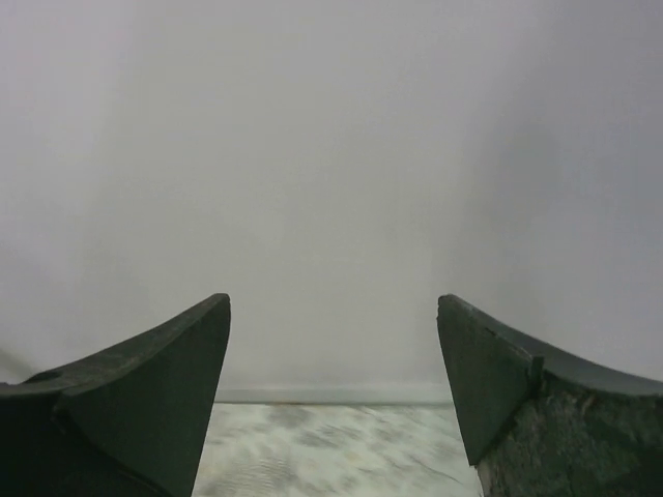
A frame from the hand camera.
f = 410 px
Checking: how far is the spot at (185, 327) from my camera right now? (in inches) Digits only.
4.3
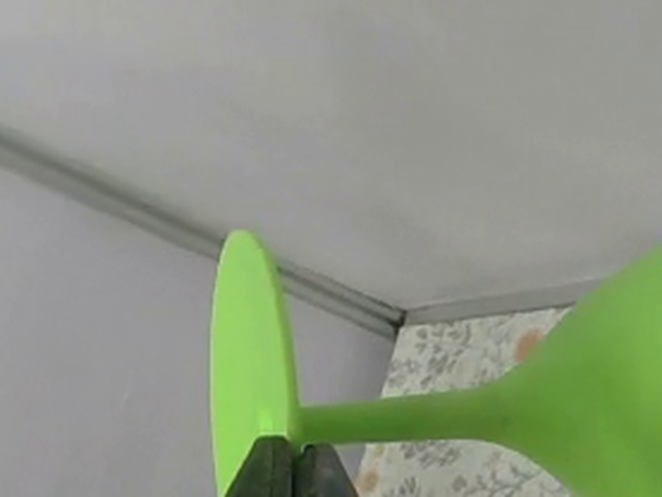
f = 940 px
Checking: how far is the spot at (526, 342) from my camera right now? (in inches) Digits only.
35.6
